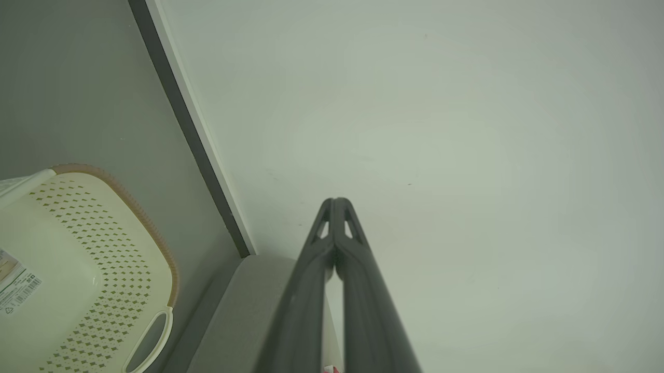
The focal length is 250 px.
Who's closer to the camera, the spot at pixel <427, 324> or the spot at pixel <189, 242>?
The spot at pixel <189, 242>.
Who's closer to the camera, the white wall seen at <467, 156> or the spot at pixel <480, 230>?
The white wall seen at <467, 156>.
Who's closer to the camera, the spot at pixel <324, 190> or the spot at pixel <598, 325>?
The spot at pixel <324, 190>.
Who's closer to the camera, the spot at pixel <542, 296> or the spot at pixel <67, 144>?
The spot at pixel <67, 144>.
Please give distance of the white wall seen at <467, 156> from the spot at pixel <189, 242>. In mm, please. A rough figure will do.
Approx. 776 mm.
